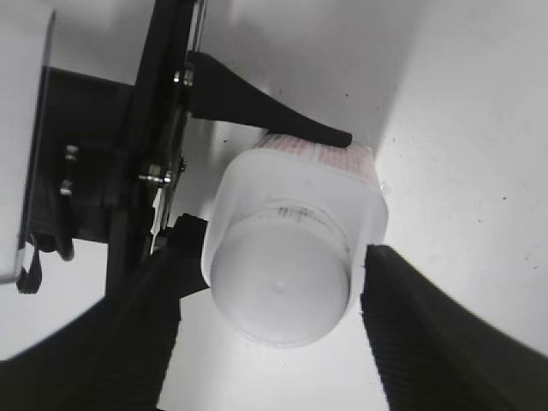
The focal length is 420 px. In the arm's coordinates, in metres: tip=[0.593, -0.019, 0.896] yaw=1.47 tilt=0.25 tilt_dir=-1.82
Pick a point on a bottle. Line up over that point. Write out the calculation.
Bottle: at (300, 207)
Where the gripper would land: (272, 277)
Gap right in the image ≈ 0.006 m
Gap up in the image ≈ 0.018 m
Image right, in the arm's axes = (cos(yaw), sin(yaw)) = (cos(1.47), sin(1.47)) = (0.101, 0.995)
Image up, in the arm's axes = (-sin(yaw), cos(yaw)) = (-0.995, 0.101)
Move = gap right * image right + gap up * image up = 0.006 * (0.101, 0.995) + 0.018 * (-0.995, 0.101) = (-0.017, 0.008) m
Goal = tip + move = (0.593, -0.019) + (-0.017, 0.008) = (0.576, -0.011) m
Length of the move = sqrt((-0.017)^2 + 0.008^2) = 0.019 m
Lined up to begin with (within 0.02 m)? 0.019 < 0.02, so yes
